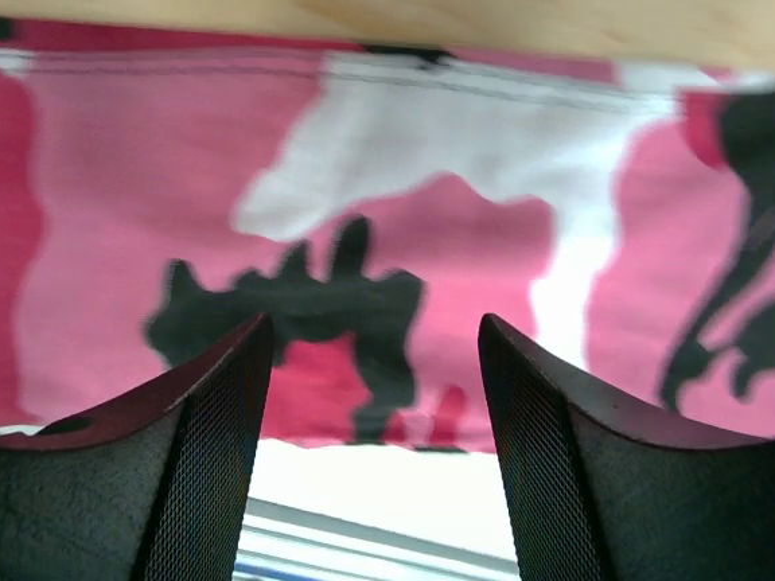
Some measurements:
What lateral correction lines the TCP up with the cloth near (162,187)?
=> About 2.7 in left, I think.
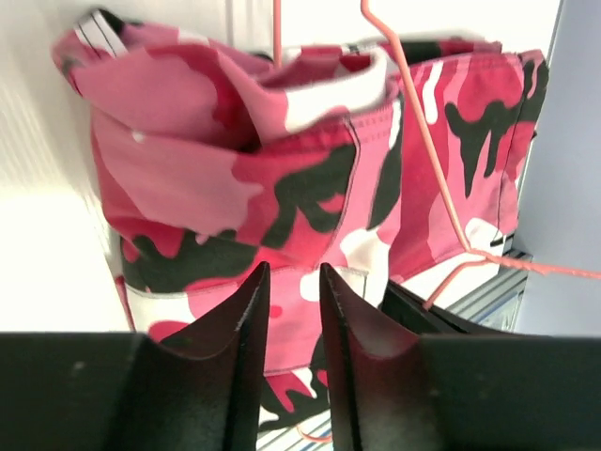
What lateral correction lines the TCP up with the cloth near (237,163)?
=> About 0.8 in left, I think.
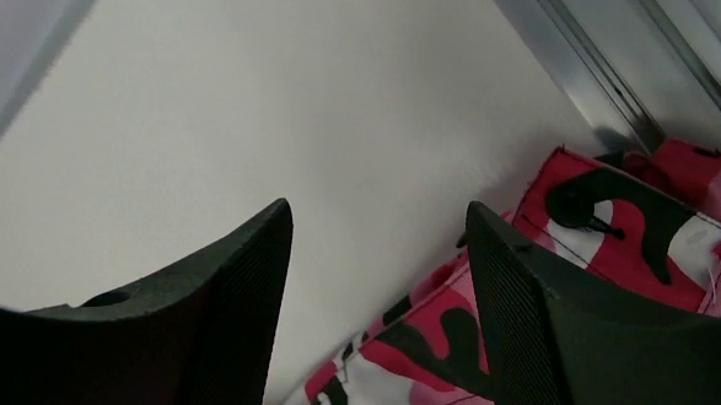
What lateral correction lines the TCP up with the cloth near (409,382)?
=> About 0.6 in right, I think.
